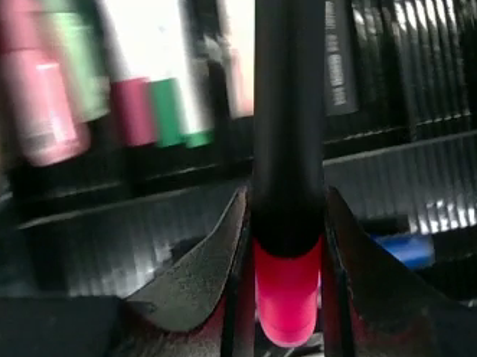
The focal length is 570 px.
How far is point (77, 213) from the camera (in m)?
0.261
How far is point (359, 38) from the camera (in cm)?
27.3
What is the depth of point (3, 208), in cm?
26.0
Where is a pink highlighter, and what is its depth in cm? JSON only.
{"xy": [51, 138], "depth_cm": 23.8}
